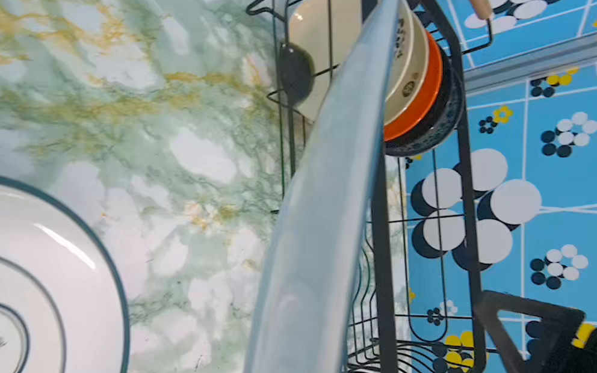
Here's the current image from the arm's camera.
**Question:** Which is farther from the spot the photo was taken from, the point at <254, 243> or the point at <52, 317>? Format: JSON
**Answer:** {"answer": "point at <254, 243>"}

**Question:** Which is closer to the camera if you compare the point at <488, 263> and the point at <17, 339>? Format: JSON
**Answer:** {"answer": "point at <17, 339>"}

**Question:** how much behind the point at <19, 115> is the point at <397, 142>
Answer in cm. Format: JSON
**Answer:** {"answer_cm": 33.2}

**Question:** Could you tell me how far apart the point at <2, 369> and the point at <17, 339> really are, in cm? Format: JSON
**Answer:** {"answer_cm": 1.6}

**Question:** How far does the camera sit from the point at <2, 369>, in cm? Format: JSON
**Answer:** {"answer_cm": 19.1}

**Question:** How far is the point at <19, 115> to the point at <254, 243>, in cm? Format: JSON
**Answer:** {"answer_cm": 25.5}

